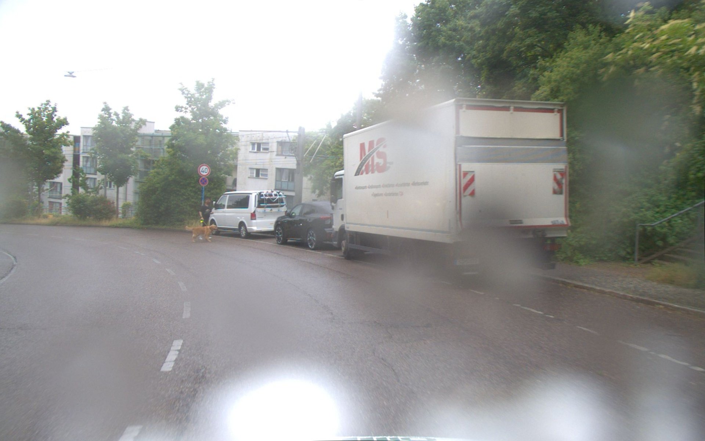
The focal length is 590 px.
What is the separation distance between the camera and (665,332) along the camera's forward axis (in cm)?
739

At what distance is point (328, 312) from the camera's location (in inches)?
348

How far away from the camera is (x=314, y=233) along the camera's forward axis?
19771 millimetres

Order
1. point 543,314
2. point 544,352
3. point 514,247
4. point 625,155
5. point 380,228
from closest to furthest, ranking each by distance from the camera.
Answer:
1. point 544,352
2. point 543,314
3. point 514,247
4. point 380,228
5. point 625,155

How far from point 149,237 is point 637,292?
22916mm

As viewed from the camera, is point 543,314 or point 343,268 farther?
point 343,268

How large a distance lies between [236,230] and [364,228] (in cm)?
1242

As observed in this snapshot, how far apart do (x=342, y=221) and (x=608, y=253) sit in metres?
7.24

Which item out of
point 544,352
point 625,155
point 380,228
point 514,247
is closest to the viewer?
point 544,352

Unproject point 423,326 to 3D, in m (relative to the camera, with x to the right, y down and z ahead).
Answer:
(0.86, 1.38, 7.88)

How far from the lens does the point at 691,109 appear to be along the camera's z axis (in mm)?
10608

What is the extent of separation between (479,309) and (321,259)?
344 inches

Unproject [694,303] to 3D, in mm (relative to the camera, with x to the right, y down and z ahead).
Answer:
(5040, 1242, 8895)

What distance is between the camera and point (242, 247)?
2135 centimetres

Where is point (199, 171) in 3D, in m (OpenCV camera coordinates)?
(-7.94, -2.18, 29.66)

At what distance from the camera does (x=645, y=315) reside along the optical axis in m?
8.44

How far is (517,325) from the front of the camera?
7880 mm

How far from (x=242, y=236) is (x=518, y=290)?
54.7 ft

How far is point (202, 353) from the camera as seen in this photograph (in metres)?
6.47

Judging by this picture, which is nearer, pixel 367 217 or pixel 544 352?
pixel 544 352

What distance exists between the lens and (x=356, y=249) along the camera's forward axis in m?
16.7

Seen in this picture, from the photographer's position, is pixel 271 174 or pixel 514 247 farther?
pixel 271 174

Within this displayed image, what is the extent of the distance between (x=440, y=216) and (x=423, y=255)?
148 cm
